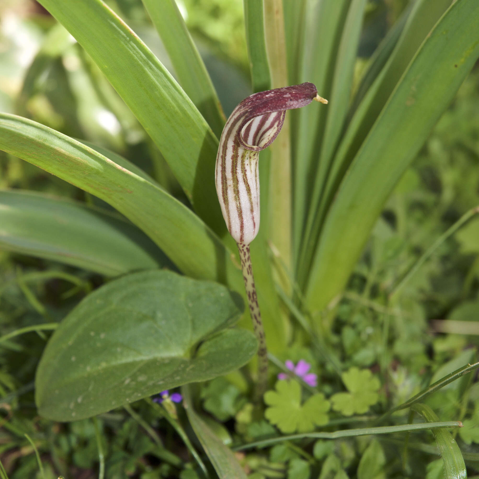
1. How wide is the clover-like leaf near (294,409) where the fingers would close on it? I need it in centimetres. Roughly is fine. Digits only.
3
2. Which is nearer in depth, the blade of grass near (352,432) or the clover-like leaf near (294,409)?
blade of grass
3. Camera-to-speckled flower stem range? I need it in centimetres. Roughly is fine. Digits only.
30
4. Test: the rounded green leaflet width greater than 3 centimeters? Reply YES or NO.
YES
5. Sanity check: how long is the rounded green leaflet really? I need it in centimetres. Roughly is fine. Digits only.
11
